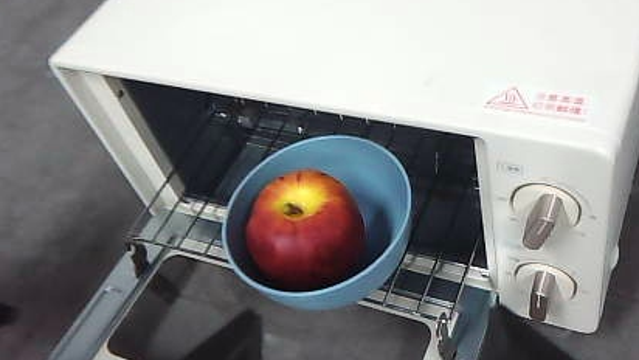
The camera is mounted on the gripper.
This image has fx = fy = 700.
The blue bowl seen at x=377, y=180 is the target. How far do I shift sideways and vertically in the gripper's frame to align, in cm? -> The gripper should go 0.4 cm to the right and 9.7 cm down.
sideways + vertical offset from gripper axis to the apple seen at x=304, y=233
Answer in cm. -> To center the apple seen at x=304, y=233 on the tool axis, the gripper moves 3.7 cm to the left and 10.6 cm down.
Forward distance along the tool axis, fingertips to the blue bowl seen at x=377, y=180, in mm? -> About 300 mm along the axis.
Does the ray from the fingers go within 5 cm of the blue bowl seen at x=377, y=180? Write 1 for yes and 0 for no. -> 0
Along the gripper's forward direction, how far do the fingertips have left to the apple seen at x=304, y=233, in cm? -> Around 24.6 cm forward.
